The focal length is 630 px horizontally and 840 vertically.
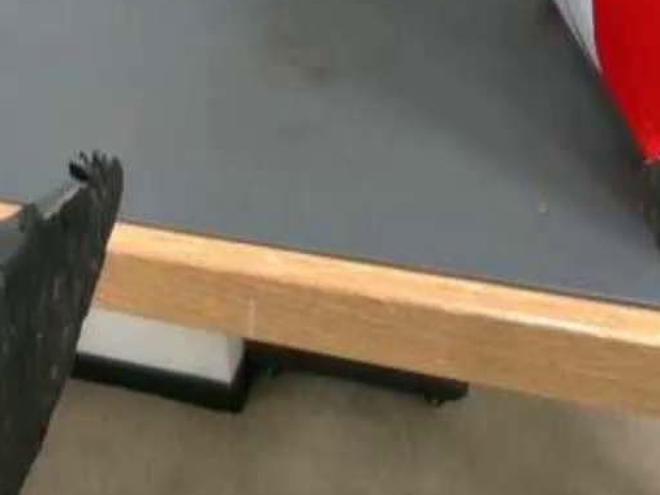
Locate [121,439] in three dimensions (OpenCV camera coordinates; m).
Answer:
(-0.392, 0.269, 1.213)

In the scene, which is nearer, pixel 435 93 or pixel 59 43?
pixel 435 93

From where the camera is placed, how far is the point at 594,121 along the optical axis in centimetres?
29.9

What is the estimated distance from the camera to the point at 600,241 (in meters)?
0.24

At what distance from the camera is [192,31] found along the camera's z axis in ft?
1.26

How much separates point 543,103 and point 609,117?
31 mm

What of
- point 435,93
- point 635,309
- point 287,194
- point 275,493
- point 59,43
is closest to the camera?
point 635,309

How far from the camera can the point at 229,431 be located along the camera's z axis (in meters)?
1.22

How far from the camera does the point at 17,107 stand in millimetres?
322

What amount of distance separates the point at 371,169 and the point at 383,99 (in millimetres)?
54

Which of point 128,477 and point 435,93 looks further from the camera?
point 128,477

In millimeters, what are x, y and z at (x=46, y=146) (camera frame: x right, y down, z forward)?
(-133, -35, 294)

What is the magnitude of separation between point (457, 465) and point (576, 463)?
0.21 m

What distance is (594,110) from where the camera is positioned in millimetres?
305

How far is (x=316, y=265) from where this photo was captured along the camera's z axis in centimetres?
23.6

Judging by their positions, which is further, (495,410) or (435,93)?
(495,410)

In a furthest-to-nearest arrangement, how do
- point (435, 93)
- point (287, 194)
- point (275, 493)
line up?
point (275, 493) → point (435, 93) → point (287, 194)

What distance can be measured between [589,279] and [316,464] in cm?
98.6

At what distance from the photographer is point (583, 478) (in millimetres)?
1130

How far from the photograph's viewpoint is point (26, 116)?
0.32 meters

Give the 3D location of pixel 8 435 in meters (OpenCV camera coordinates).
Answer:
(-0.044, 0.019, 0.089)

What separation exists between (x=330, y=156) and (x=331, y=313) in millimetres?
67

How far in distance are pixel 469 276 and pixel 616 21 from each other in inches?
3.48
